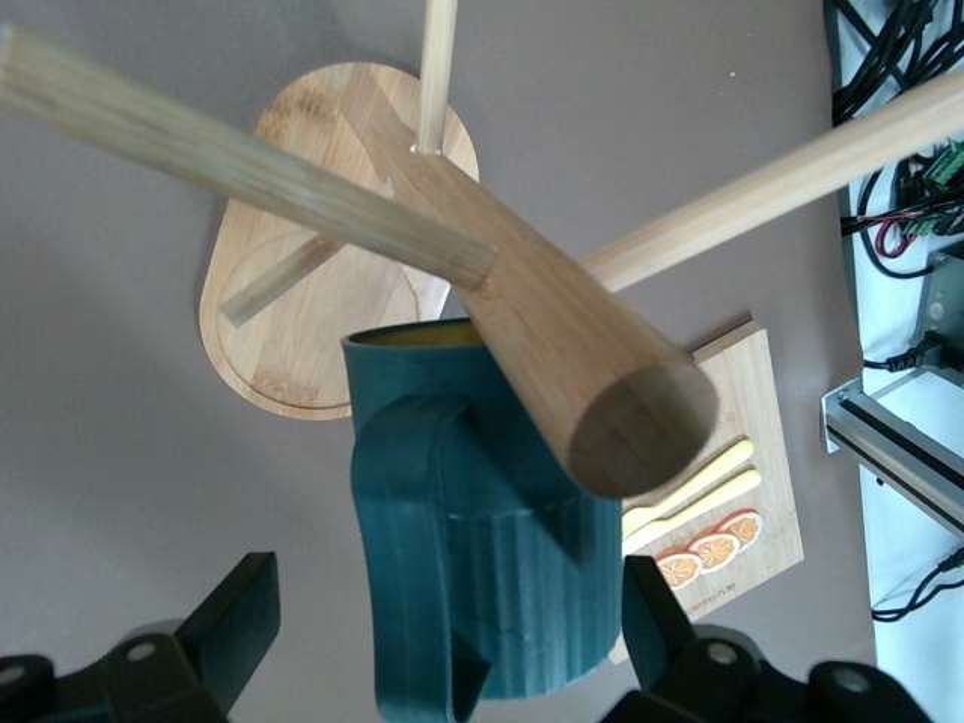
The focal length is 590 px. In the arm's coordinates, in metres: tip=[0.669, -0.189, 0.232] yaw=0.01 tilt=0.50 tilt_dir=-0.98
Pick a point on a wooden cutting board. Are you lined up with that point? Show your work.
Wooden cutting board: at (279, 357)
Spot straight below the gripper: (450, 588)
Error right in the picture ≈ -0.053 m
Error up in the picture ≈ -0.031 m (measured parallel to the ground, though from here the point appears above the landing spot)
Picture right, in the arm's axes = (cos(yaw), sin(yaw)) = (cos(0.01), sin(0.01)) = (1.000, 0.010)
Picture up, in the arm's axes = (-sin(yaw), cos(yaw)) = (-0.010, 1.000)
Move = error right * picture right + error up * picture up = -0.053 * (1.000, 0.010) + (-0.031) * (-0.010, 1.000) = (-0.053, -0.032) m
New position = tip + move = (0.669, -0.189) + (-0.053, -0.032) = (0.616, -0.221) m
Length of the move = sqrt((-0.053)^2 + (-0.032)^2) = 0.062 m
Lined up (within 0.02 m)? 0.062 >= 0.02, so no
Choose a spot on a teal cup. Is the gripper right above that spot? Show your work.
Teal cup: at (493, 561)
Spot straight below the gripper: (450, 588)
Error right in the picture ≈ 0.005 m
Error up in the picture ≈ 0.034 m
Picture right, in the arm's axes = (cos(yaw), sin(yaw)) = (cos(0.01), sin(0.01)) = (1.000, 0.010)
Picture up, in the arm's axes = (-sin(yaw), cos(yaw)) = (-0.010, 1.000)
Move = error right * picture right + error up * picture up = 0.005 * (1.000, 0.010) + 0.034 * (-0.010, 1.000) = (0.005, 0.034) m
New position = tip + move = (0.669, -0.189) + (0.005, 0.034) = (0.674, -0.155) m
Length of the move = sqrt(0.005^2 + 0.034^2) = 0.034 m
Lined up (within 0.02 m)? 0.034 >= 0.02, so no
